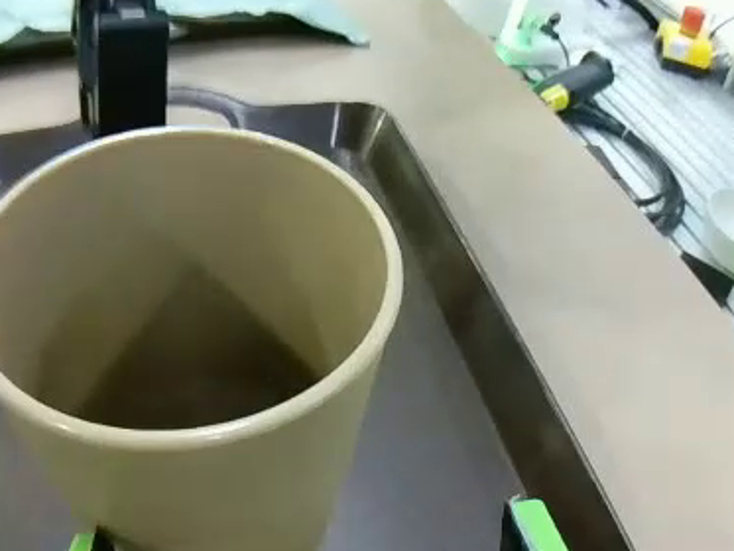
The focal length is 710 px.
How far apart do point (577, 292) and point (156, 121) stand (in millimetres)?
244

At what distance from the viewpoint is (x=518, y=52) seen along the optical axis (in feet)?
2.977

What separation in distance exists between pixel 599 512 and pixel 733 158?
2.348 feet

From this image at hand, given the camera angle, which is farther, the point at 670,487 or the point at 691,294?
the point at 691,294

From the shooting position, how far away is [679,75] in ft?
3.203

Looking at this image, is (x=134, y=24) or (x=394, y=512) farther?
(x=394, y=512)

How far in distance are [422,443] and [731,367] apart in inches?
7.40

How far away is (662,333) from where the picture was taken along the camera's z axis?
0.370 metres

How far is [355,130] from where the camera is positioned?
0.455m

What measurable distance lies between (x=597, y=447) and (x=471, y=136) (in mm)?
256

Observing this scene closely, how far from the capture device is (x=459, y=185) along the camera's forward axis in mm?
447

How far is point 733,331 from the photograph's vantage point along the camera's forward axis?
0.379 m

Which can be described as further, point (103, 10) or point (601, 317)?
point (601, 317)

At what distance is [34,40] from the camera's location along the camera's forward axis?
0.496 metres

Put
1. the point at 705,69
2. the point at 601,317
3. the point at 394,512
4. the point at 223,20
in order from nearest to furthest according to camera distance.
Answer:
1. the point at 394,512
2. the point at 601,317
3. the point at 223,20
4. the point at 705,69

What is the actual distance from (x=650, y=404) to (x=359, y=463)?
0.152m

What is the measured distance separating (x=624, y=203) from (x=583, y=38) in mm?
591

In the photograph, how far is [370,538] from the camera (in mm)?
265

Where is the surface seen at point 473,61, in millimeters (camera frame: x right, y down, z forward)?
(90, -182, 584)

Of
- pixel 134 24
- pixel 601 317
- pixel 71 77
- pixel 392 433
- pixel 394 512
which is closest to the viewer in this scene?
pixel 134 24

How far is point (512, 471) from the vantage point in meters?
0.295

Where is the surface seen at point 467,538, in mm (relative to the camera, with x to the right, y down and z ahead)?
(40, 105, 269)

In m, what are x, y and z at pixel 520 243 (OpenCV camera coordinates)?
(0.090, -0.019, 0.413)
